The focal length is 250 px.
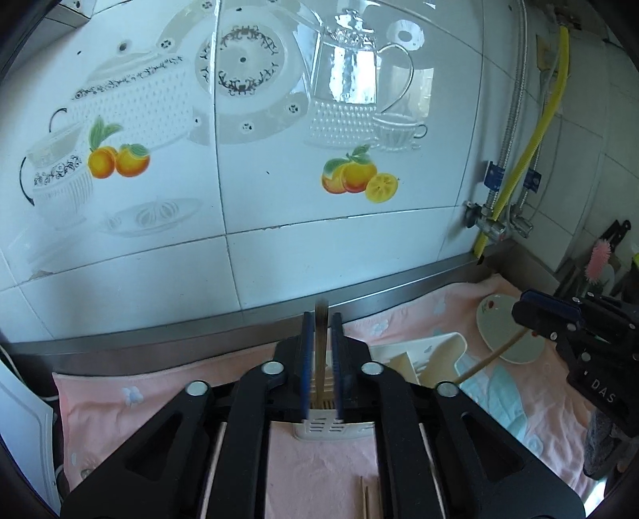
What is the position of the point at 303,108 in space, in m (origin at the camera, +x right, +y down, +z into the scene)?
(-0.016, -0.131, 0.187)

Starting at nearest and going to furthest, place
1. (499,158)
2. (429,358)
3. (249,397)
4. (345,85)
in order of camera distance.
(249,397)
(345,85)
(429,358)
(499,158)

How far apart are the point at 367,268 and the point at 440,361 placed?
0.160 m

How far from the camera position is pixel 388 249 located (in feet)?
1.100

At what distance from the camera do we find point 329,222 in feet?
0.884

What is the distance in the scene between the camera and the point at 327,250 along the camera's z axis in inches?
11.50

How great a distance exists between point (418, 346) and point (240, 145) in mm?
266

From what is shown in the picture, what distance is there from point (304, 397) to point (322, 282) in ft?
0.821

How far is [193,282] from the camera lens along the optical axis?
0.243 meters

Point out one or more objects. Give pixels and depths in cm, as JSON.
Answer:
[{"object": "chopstick", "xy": [320, 351], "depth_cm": 11.9}]

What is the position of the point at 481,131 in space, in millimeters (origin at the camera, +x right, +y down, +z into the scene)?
(236, -189, 274)

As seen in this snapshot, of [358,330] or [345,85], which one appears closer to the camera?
[345,85]

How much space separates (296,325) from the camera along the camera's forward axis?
307 mm

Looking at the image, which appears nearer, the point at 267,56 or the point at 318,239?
the point at 267,56

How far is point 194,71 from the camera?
0.131m

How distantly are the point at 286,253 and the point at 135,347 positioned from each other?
0.760 ft

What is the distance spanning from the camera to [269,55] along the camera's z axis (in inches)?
5.78

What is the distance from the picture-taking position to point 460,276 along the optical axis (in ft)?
1.384
